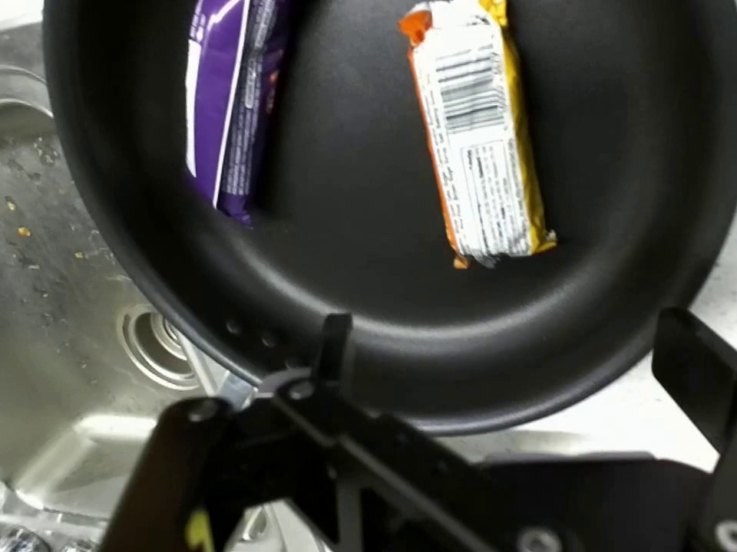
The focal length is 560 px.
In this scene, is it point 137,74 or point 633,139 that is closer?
point 633,139

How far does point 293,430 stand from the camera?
111 mm

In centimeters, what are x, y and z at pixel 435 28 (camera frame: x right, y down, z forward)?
(2.5, -9.3, 21.1)

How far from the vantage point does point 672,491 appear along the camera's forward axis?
8.7 centimetres

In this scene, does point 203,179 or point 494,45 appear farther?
point 203,179

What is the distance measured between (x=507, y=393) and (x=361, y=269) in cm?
10.2

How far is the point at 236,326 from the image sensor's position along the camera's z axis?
307 millimetres

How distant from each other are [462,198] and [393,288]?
3.47 inches

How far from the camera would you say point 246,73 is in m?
0.254

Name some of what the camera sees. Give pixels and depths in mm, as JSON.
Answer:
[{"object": "sink", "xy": [1, 261], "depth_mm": 629}]

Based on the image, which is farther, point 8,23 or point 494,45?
point 8,23

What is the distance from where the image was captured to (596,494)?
88 millimetres

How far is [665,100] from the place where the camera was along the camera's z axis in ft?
0.677

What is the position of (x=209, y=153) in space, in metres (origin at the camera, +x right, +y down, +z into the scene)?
(-0.076, -0.059, 0.275)

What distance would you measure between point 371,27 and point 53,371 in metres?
0.621

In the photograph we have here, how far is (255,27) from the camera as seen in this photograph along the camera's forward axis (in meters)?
0.242

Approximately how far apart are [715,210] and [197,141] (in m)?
0.220

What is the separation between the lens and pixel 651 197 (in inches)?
8.85
